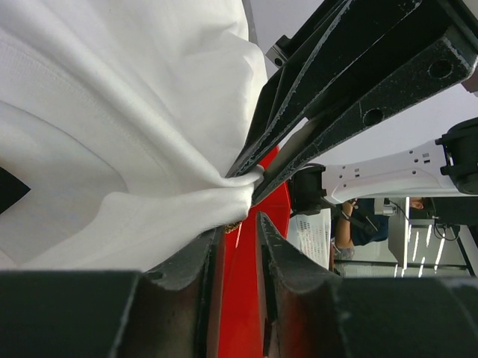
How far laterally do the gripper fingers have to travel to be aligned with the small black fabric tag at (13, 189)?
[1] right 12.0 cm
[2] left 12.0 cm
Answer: [2]
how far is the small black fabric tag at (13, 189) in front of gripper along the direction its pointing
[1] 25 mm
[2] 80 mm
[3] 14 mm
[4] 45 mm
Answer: [3]
